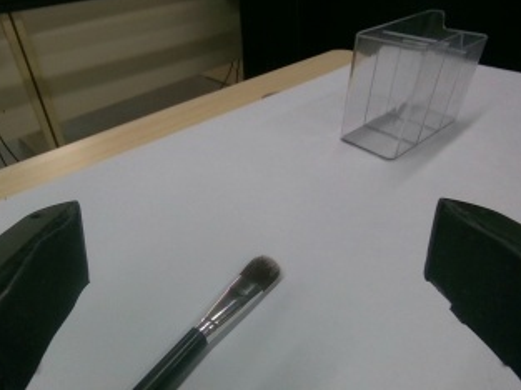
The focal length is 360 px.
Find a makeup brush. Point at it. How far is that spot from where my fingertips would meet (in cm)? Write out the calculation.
Where the fingertips would meet: at (253, 211), depth ≈ 11.2 cm
Makeup brush: at (220, 319), depth ≈ 19.9 cm
Forward = object depth - fingertip depth = 19.9 - 11.2 = 8.7 cm
Right of the fingertips ≈ -1.0 cm
Down from the fingertips ≈ 6.5 cm
Straight-line distance = √(forward² + right² + down²) = √(8.7² + (-1.0)² + 6.5²) = 10.9 cm
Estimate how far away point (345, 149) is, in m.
0.338
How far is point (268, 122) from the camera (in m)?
0.388
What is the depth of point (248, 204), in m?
0.280
